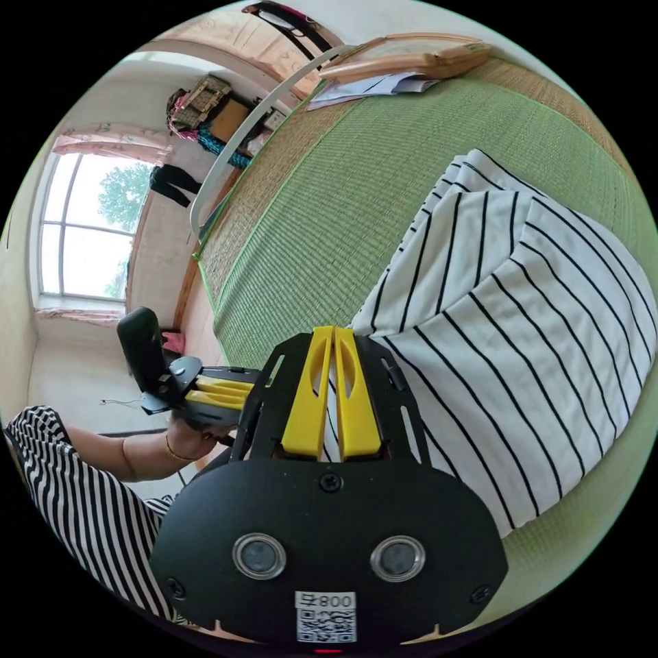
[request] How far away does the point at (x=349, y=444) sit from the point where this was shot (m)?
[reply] 0.061 m
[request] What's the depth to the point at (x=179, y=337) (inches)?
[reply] 95.9 in
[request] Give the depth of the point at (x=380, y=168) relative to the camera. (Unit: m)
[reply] 0.217 m
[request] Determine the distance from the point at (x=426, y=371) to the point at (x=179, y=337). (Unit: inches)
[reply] 131.3 in
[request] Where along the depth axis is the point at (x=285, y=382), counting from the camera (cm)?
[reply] 8.2 cm
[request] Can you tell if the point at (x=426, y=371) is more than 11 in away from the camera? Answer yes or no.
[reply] no
